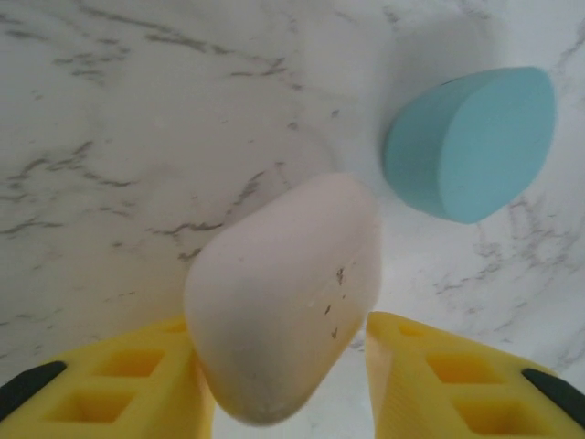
From the camera's viewpoint, is the surface at (271, 199) closer in than the surface at (20, 81)?

no

Estimate depth: the surface at (569, 16). [centimetres] Leave out the unit.

15.5

How far away from the viewer does the surface at (378, 69) sit in centimetres? Leave out the unit.

10.8

Which has more distance from the camera: the surface at (207, 104) or the surface at (378, 95)?

surface at (378, 95)

Camera distance of the surface at (390, 46) in centimetres? Leave out the unit.

10.9

How distant is the surface at (271, 199) from the surface at (390, 46) in centimetres? Leave out the unit.

6.0

